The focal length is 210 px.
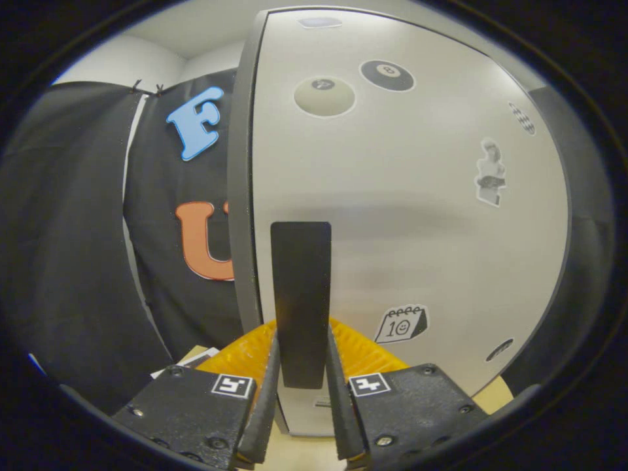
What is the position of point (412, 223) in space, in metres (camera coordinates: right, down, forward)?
(0.071, -0.010, 0.143)

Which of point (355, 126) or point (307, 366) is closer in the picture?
point (307, 366)

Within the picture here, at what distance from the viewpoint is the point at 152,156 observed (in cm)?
65.9

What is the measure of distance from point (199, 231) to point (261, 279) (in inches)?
25.07

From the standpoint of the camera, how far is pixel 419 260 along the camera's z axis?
0.14m

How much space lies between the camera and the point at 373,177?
14.1 cm

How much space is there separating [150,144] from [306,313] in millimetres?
1028

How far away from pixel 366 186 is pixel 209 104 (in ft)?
2.91

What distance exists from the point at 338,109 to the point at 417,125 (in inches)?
2.46

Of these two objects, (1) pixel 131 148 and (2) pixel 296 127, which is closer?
(2) pixel 296 127

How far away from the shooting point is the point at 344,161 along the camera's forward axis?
141 mm

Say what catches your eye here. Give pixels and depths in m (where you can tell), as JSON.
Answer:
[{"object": "light wooden floor", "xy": [302, 451]}, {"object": "booth wall", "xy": [87, 248]}, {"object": "white sheet", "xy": [194, 360], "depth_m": 0.467}, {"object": "tall black handle", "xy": [300, 295], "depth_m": 0.105}]

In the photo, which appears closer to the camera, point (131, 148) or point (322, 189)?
point (322, 189)

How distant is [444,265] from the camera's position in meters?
0.14

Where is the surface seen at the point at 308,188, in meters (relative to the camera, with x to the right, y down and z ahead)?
(-0.003, -0.037, 0.143)

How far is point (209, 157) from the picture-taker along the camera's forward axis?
2.207 ft

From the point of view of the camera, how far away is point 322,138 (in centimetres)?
13.9

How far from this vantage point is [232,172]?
0.464 ft
